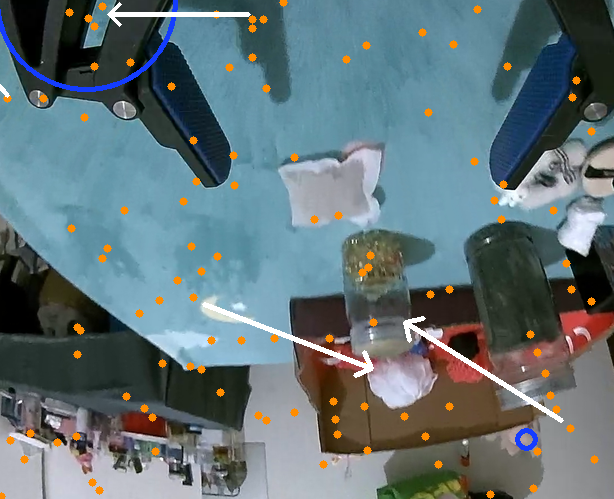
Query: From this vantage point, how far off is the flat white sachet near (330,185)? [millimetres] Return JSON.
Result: {"estimate_mm": 182}
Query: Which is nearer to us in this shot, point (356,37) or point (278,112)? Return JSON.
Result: {"estimate": "point (356,37)"}
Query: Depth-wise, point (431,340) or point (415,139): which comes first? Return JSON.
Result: {"estimate": "point (415,139)"}
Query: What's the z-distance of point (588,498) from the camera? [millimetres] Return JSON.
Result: {"estimate_mm": 859}
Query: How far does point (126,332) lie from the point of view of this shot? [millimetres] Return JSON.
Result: {"estimate_mm": 828}
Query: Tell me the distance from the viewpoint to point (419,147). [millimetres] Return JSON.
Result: {"estimate_mm": 169}
